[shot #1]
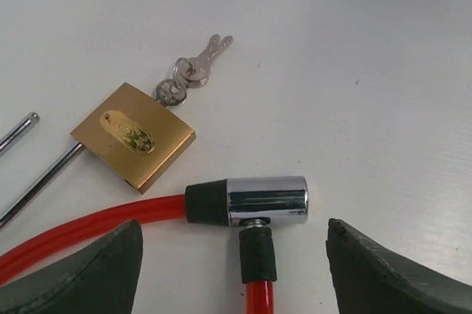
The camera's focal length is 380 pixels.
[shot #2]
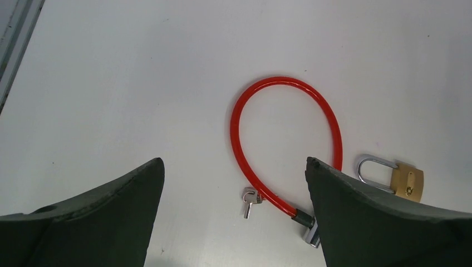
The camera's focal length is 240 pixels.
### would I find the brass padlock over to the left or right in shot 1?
Left.

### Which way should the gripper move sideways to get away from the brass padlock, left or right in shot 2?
Left.

